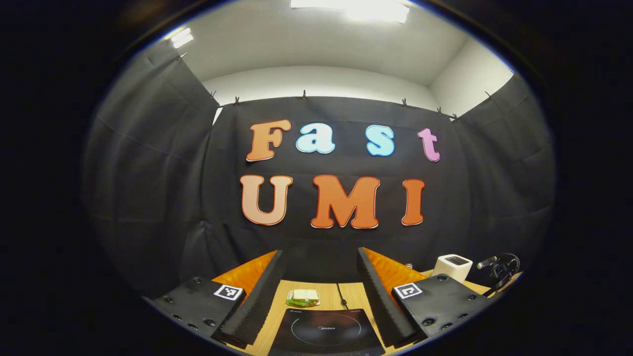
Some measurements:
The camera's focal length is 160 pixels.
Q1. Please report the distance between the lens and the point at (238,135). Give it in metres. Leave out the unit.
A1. 0.839

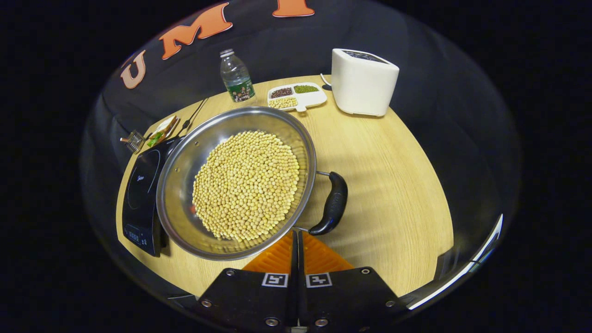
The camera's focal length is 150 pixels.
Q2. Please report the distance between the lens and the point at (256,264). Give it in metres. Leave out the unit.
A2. 0.082

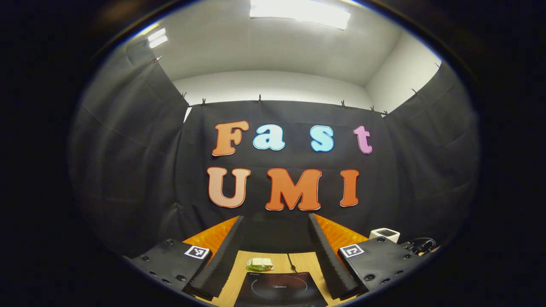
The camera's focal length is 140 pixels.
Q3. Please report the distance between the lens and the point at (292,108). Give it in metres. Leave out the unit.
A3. 0.964

